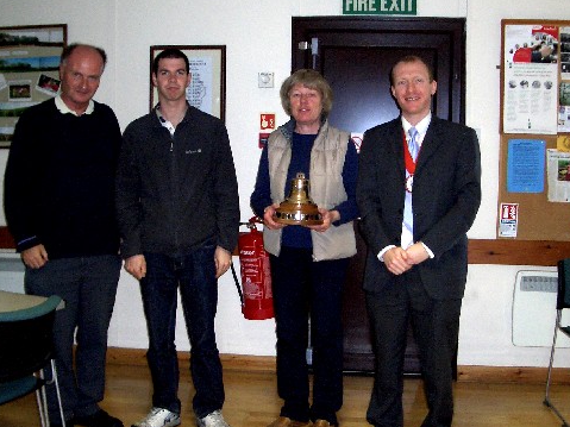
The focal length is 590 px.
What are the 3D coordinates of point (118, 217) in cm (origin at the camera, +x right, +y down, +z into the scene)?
(-81, 2, 287)

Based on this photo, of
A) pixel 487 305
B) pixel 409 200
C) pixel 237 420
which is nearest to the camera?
pixel 409 200

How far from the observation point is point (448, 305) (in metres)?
2.51

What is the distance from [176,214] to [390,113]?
5.90 feet

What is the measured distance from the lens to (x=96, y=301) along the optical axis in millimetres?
2899

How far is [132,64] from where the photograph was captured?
406 centimetres

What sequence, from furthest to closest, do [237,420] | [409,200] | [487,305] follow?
[487,305] → [237,420] → [409,200]

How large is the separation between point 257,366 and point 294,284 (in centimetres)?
141

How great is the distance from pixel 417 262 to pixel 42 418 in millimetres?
1760

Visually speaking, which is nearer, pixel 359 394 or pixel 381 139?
pixel 381 139

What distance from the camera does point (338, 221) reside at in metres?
2.74

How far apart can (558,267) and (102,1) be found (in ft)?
11.2

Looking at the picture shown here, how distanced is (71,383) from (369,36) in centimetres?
276

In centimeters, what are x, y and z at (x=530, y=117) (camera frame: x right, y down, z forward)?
(156, -61, 380)

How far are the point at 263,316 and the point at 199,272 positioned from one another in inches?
28.2

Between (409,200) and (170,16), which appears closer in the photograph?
(409,200)

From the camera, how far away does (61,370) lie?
281 centimetres

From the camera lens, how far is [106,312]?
2924 millimetres

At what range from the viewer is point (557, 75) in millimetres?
3803

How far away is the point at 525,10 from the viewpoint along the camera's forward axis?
12.5 feet

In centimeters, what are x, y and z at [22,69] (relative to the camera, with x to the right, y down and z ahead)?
(-181, -99, 413)

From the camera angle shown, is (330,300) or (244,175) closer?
(330,300)

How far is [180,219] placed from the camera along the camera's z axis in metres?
2.80
